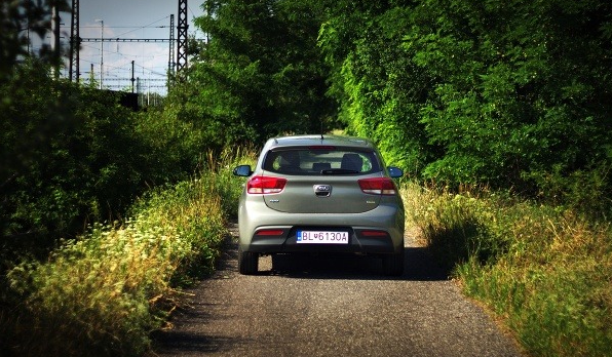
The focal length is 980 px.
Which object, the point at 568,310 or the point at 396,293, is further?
the point at 396,293

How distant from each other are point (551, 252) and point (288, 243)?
3164 mm

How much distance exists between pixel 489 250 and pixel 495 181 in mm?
5812

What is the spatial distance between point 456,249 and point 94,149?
6992 millimetres

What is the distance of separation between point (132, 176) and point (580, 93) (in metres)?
7.86

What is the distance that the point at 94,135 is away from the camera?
1685cm

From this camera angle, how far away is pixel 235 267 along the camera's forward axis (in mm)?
12480

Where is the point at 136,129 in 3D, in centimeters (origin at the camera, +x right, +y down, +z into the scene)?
(-336, -97, 1944)

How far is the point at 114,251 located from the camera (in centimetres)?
1035

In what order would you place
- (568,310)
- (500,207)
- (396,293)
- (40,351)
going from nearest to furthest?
(40,351), (568,310), (396,293), (500,207)

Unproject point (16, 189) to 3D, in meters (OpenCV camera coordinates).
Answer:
(-4.72, 0.18, 16.04)

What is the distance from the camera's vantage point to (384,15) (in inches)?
881

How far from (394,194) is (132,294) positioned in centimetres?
385

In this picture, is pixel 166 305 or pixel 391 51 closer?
pixel 166 305

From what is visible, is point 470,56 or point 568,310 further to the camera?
point 470,56

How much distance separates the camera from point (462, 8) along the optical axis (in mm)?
17348

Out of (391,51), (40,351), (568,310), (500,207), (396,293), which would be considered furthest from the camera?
(391,51)

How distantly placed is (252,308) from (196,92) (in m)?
34.5

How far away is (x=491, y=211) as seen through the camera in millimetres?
15059

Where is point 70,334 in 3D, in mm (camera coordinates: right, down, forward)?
(-1667, 1108, 6948)

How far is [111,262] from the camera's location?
9584mm

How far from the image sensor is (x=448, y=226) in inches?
565

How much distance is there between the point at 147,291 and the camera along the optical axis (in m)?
9.33
